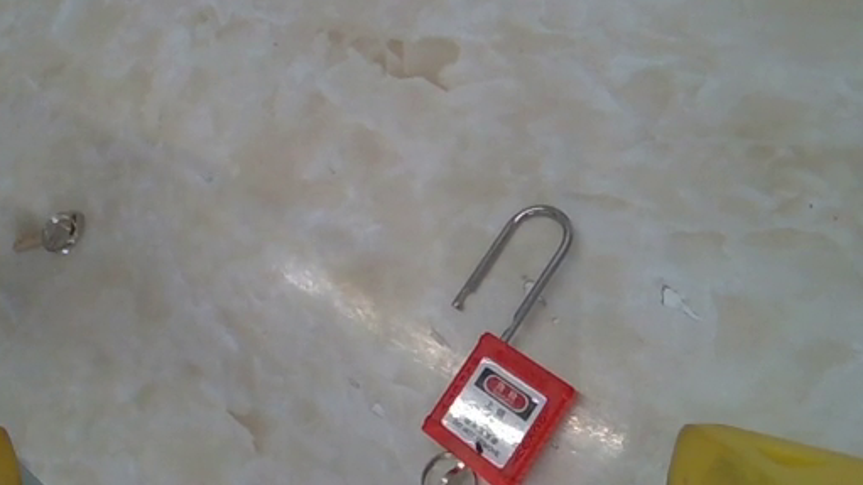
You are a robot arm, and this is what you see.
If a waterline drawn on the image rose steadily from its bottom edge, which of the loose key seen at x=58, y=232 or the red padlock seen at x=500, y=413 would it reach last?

the loose key

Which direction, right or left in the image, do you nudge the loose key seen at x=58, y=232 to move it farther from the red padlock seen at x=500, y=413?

left

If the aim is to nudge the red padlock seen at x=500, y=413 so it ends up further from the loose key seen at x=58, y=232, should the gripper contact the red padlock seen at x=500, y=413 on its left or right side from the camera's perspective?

left

